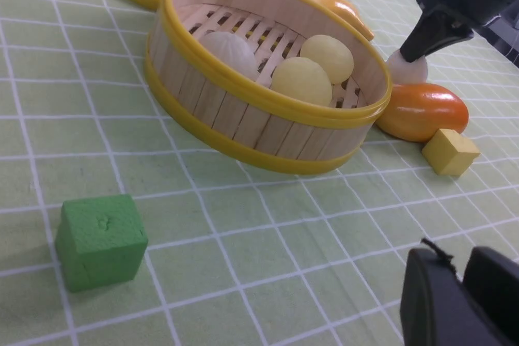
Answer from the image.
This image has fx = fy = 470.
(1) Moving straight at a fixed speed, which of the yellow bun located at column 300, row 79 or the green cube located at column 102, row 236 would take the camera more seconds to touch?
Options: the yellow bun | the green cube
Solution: the yellow bun
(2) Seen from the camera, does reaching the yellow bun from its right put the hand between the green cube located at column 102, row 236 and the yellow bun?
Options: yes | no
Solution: no
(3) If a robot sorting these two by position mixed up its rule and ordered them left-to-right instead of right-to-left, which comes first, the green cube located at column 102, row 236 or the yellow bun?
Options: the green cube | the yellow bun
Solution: the green cube
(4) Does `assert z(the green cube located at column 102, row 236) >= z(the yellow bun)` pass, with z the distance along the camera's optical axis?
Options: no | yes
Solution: no
